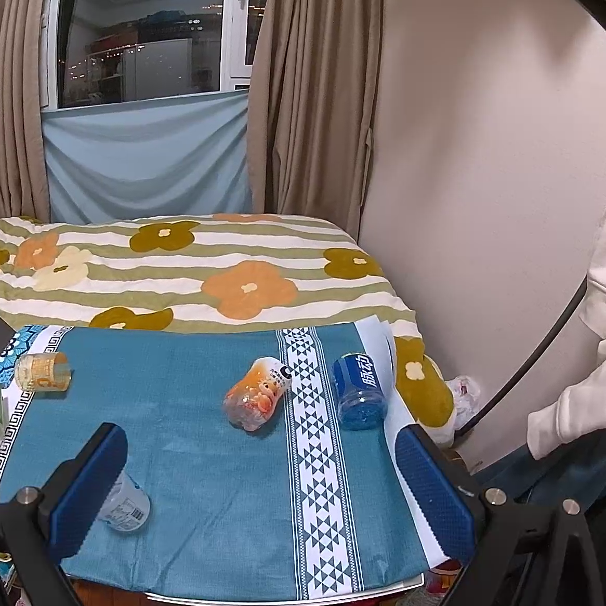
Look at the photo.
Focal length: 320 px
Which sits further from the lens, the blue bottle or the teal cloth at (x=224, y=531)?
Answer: The blue bottle.
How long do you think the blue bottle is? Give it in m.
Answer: 0.103 m.
